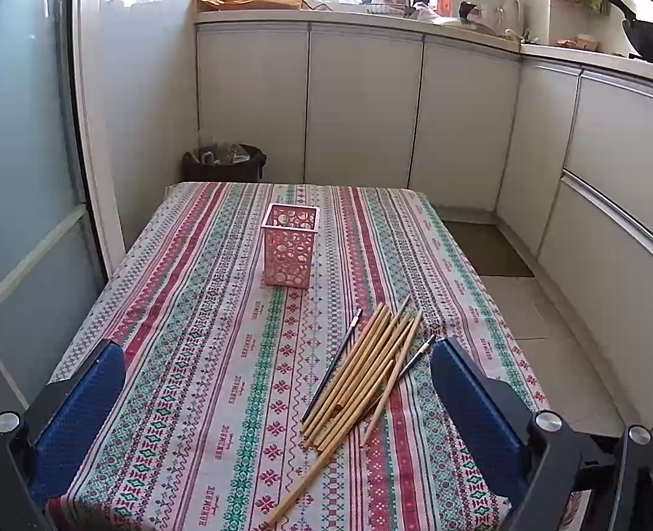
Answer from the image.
Q1. Does the striped tablecloth at (x=207, y=390) appear deeper in the image than the point at (x=537, y=76)? Reply YES or NO.
A1. NO.

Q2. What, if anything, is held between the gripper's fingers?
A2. Nothing is being held

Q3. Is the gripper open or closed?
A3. The gripper is open.

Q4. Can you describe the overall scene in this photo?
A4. A table covered with a colourful patterned cloth stands in a kitchen with pale cabinets. On it are a pink perforated holder and a loose pile of wooden sticks with a couple of dark ones among them. Two gripper fingers with blue pads reach in from the bottom corners.

